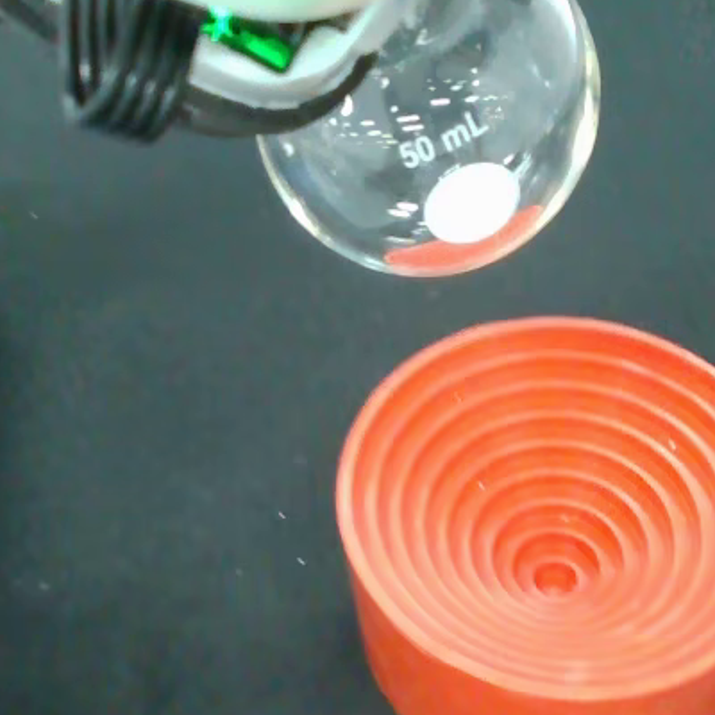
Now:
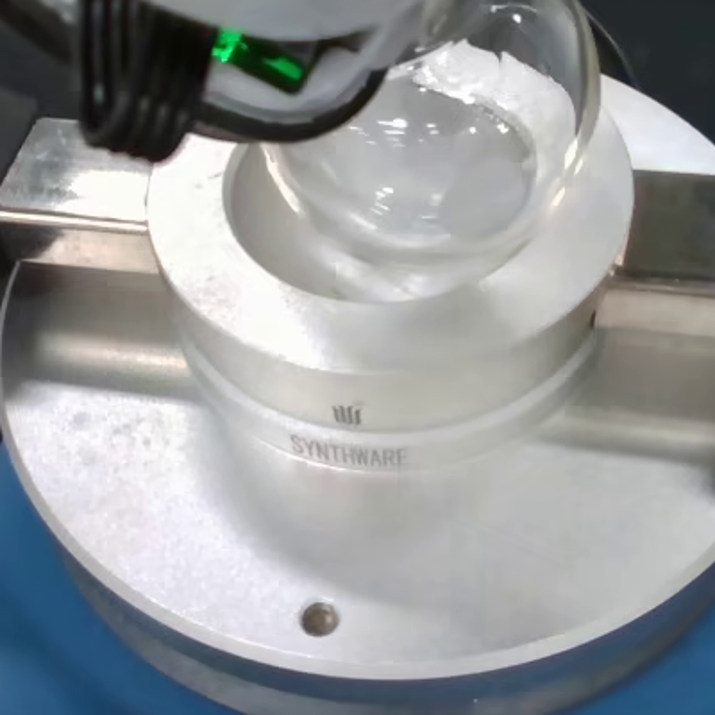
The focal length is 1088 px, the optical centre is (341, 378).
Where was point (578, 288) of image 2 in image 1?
out of view
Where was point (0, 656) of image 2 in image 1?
out of view
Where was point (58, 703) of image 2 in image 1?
out of view
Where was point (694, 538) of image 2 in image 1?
out of view
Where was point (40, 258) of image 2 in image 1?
out of view
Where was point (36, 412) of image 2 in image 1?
out of view
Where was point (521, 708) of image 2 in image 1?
out of view
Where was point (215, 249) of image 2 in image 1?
out of view
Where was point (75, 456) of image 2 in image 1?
out of view
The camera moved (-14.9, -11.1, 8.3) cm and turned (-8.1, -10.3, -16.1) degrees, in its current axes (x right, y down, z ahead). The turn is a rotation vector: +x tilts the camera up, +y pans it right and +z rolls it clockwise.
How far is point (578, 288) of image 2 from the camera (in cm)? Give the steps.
Same point in image 1: out of view, so can't triangulate
Depth by eye ≈ 16.4 cm
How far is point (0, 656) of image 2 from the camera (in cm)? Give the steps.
Same point in image 1: out of view, so can't triangulate
Depth by eye ≈ 19.8 cm
